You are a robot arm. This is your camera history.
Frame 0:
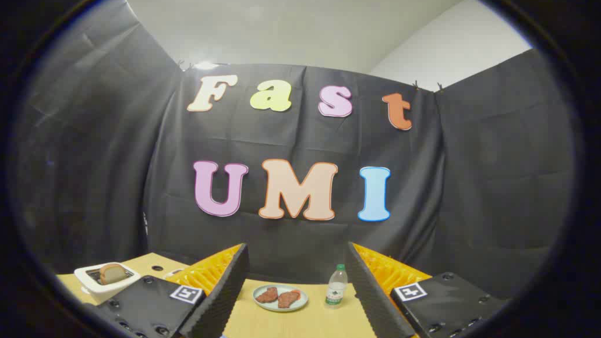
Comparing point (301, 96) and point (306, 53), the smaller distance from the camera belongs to point (301, 96).
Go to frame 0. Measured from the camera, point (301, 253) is 33 inches away.
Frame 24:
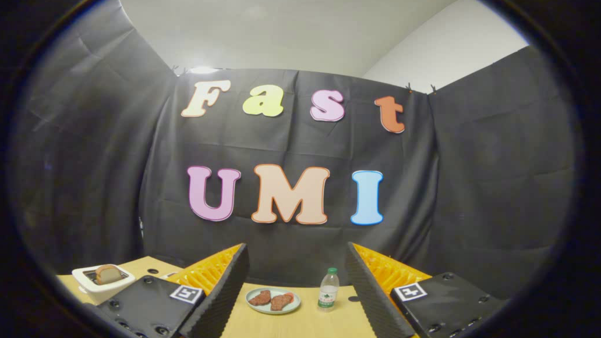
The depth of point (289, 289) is 27 inches.
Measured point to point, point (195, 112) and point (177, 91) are 14 inches apart.
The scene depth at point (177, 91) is 43 inches.
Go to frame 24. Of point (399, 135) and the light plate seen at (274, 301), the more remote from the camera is point (399, 135).
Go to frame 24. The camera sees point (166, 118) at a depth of 41 inches.
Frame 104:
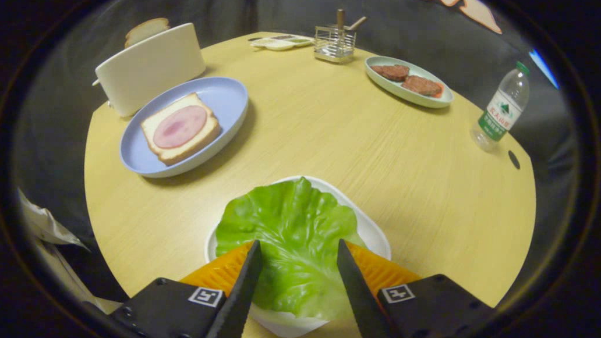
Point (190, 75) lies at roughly 12 inches from the camera.
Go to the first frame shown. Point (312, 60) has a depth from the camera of 87 inches.
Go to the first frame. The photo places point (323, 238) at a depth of 34 inches.
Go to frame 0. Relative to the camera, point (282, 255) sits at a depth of 33 inches.
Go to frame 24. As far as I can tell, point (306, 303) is 22 inches from the camera.
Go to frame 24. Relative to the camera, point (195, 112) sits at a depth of 41 inches.
